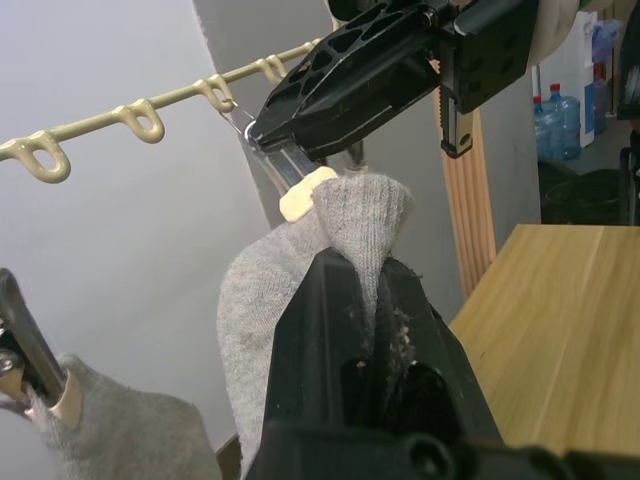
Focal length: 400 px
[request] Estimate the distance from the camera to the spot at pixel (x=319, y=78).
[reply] Approximately 4.9 inches.
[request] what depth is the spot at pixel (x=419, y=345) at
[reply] Approximately 2.5 inches.
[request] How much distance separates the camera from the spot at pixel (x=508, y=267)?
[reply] Approximately 18.6 inches.
